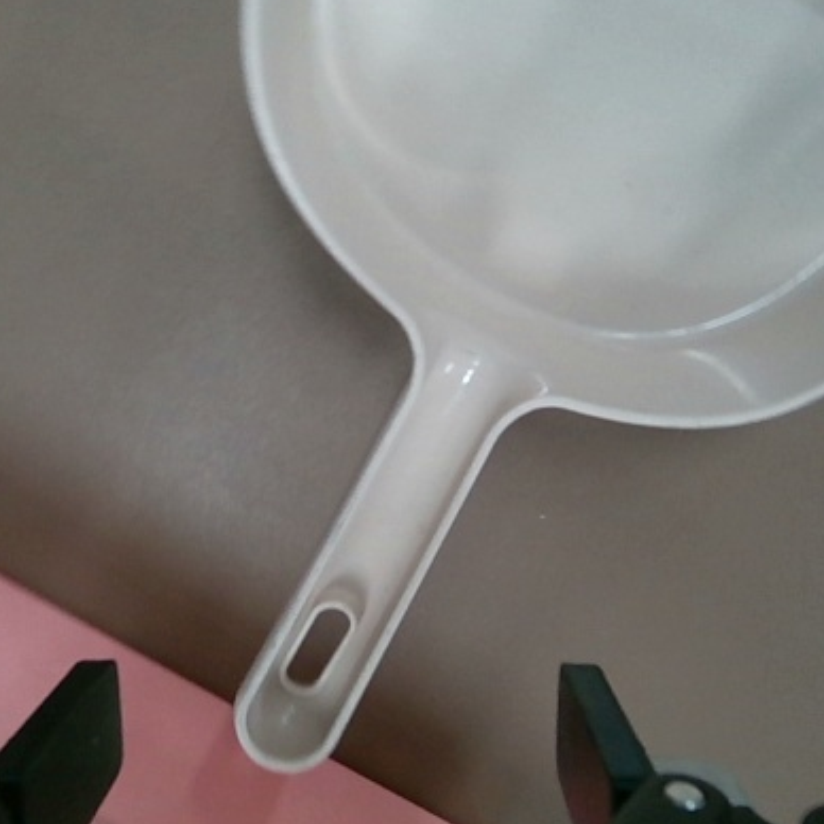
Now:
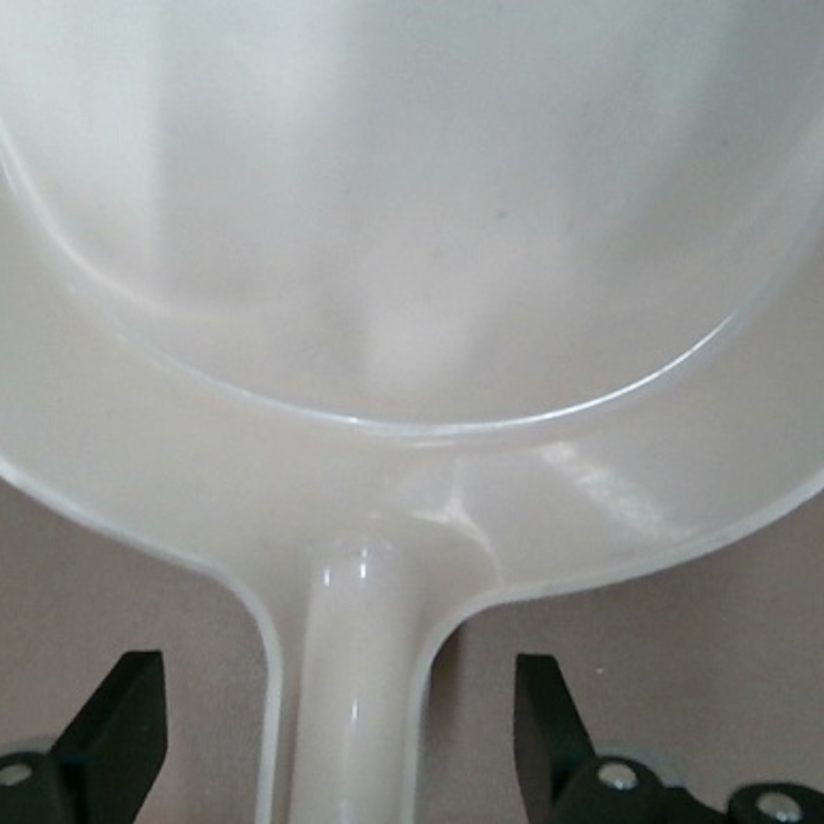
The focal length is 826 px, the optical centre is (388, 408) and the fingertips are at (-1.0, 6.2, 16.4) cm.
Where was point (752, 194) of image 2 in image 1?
[785, 243]
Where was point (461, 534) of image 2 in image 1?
[532, 373]
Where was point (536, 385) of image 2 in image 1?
[594, 305]
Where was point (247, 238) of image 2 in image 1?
[453, 127]
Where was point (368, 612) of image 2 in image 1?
[465, 389]
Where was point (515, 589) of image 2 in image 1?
[565, 409]
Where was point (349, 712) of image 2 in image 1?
[426, 449]
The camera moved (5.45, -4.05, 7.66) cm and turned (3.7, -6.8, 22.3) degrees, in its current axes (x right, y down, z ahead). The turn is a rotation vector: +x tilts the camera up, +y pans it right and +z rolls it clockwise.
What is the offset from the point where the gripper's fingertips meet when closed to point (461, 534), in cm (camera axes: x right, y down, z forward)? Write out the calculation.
Match in image 1: (532, 373)
Lens distortion: small
Corrected for the turn = (532, 373) rotated by (-3.7, 6.8, -22.3) degrees = (618, 352)
Parallax in y = 352 - 534 = -182 px
Pixels from centre = 352 - 408 = -56 px
Depth = (focal length * move down - pixels from centre * move ahead) / parallax = (826 * (-4.05) - (-56) * 7.66) / (-182) = (-3345.3 - (-428.96)) / (-182) = -2916.34 / (-182) = 16.0 cm
Right of the camera = (x - centre x) * depth / focal length = (461 - 388) * 16.0 / 826 = 1.4 cm
Down from the camera = (y - centre y) * depth / focal length = (534 - 408) * 16.0 / 826 = 2.4 cm
Offset = (right, down, depth) - fingertips = (1.4, 2.4, 16.0) - (-1.0, 6.2, 16.4) = (2.4, -3.8, -0.4) cm
Between the fingers? no
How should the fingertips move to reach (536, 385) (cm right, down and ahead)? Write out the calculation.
Match in image 1: (594, 305)
Lens distortion: small
Corrected for the turn = (594, 305) rotated by (-3.7, 6.8, -22.3) degrees = (650, 264)
Parallax in y = 264 - 385 = -121 px
Pixels from centre = 264 - 408 = -144 px
Depth = (focal length * move down - pixels from centre * move ahead) / parallax = (826 * (-4.05) - (-144) * 7.66) / (-121) = (-3345.3 - (-1103.04)) / (-121) = -2242.26 / (-121) = 18.5 cm
Right of the camera = (x - centre x) * depth / focal length = (536 - 388) * 18.5 / 826 = 3.3 cm
Down from the camera = (y - centre y) * depth / focal length = (385 - 408) * 18.5 / 826 = -0.5 cm
Offset = (right, down, depth) - fingertips = (3.3, -0.5, 18.5) - (-1.0, 6.2, 16.4) = (4.3, -6.7, 2.1) cm
Between the fingers? no
